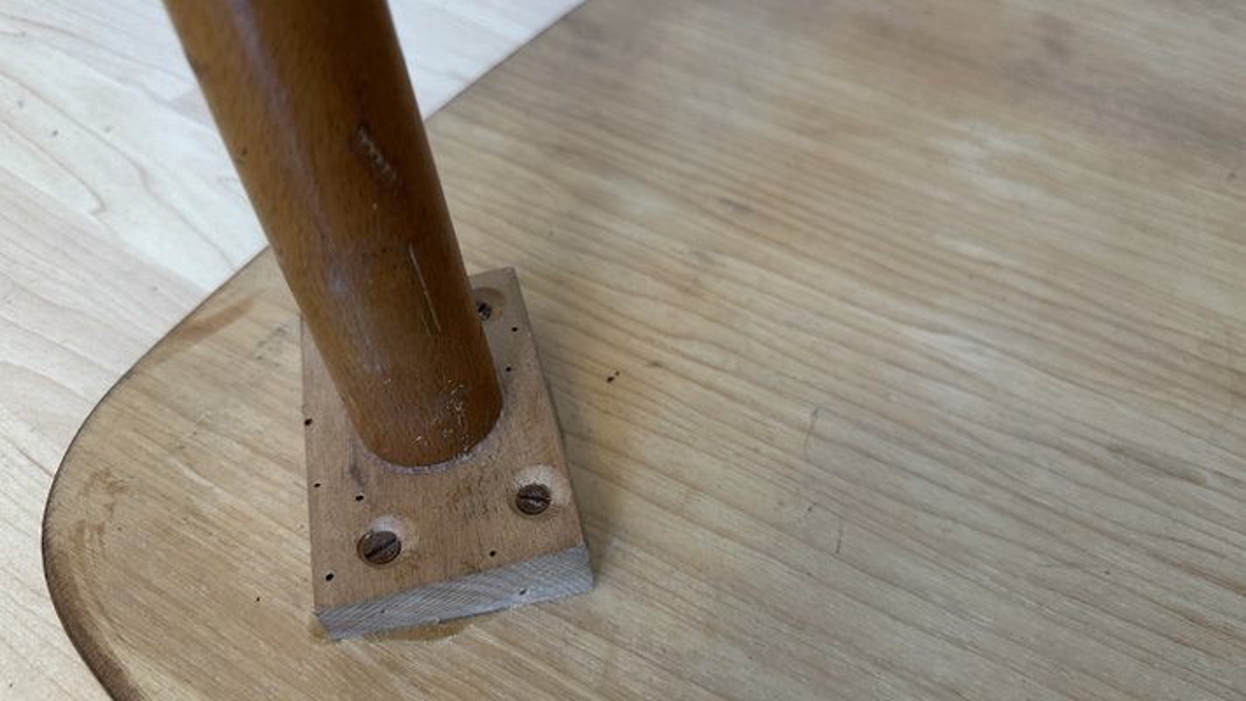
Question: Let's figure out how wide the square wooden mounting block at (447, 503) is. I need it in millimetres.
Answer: 105 mm

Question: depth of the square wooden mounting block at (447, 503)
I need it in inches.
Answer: 20.7 in

